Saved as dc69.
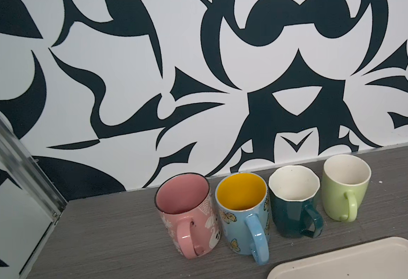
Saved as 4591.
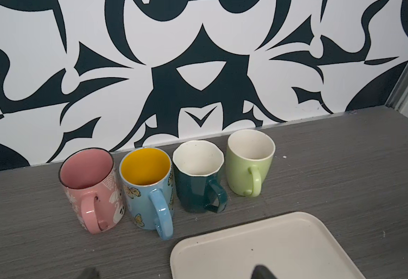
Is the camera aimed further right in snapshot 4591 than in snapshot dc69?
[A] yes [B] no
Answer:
[A] yes
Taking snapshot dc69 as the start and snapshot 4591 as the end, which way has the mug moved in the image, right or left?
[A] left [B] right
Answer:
[A] left
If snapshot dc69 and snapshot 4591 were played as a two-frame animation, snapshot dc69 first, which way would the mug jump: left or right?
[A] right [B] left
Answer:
[B] left
